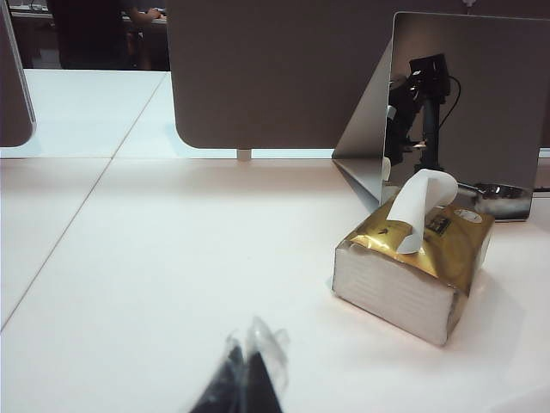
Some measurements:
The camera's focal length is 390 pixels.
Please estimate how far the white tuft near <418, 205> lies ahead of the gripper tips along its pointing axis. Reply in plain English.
The forward offset of the white tuft near <418, 205> from the gripper's fingertips along the gripper's pointing direction is 20.1 cm.
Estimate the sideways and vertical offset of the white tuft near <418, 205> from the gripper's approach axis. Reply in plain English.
In gripper coordinates, pointing the fingers straight at the white tuft near <418, 205> calls for a shift of 11.3 cm to the right and 6.5 cm down.
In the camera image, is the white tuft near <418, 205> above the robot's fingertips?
Yes.
